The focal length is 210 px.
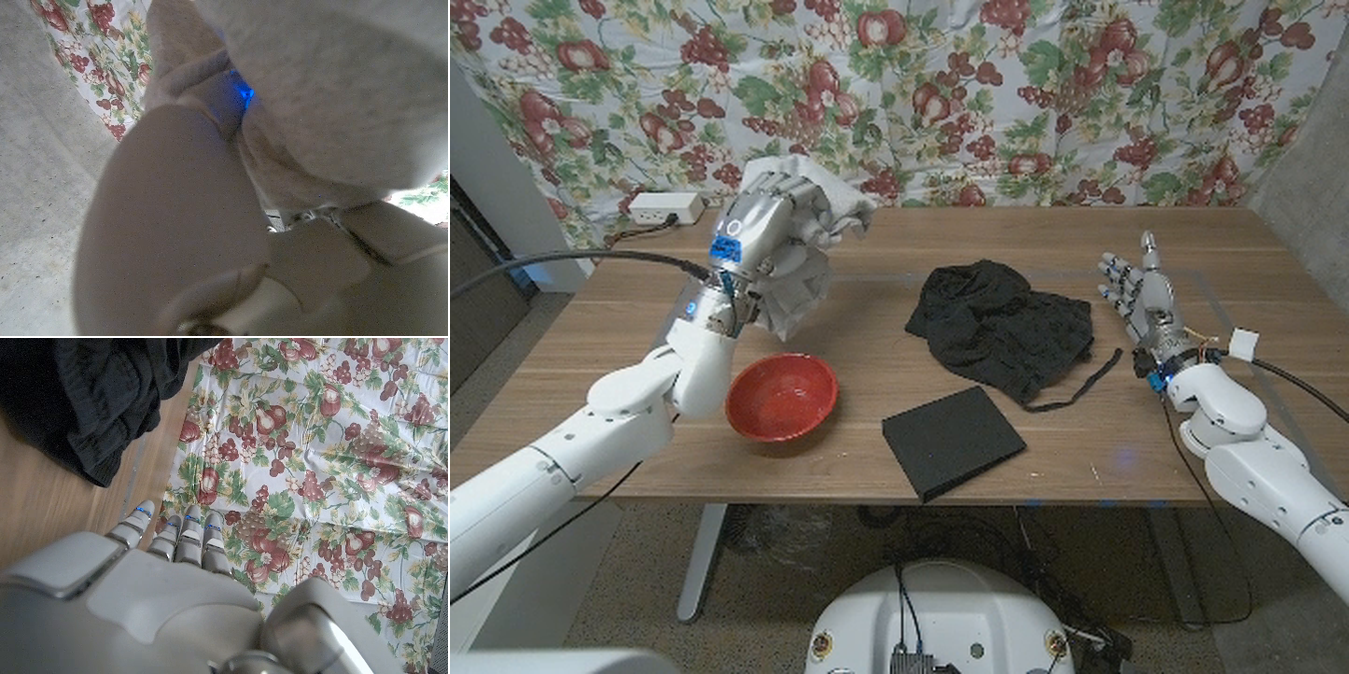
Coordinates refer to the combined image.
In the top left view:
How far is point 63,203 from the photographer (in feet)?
2.410

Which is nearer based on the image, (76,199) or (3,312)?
(3,312)

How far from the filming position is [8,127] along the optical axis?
26.54 inches

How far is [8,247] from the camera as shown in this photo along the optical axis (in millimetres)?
626

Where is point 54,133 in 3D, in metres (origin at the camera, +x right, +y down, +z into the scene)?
(-0.562, -0.102, 0.753)

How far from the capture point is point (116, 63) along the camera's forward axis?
70.5cm

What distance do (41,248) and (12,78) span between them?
19.07 inches

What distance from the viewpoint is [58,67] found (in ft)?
2.595

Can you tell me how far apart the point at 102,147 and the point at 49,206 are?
252mm

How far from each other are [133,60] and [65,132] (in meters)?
0.350

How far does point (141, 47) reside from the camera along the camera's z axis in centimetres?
63.6

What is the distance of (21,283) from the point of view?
2.074ft

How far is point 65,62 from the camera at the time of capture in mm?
788

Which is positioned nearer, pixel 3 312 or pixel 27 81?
pixel 3 312

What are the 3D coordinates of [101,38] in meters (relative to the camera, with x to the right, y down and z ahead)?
(-0.364, -0.358, 0.676)

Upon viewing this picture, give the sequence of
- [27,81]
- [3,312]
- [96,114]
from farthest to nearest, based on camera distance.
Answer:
[96,114]
[27,81]
[3,312]

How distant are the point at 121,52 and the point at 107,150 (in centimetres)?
36.5

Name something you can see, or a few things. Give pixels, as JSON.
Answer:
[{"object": "shirt", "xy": [363, 84]}]
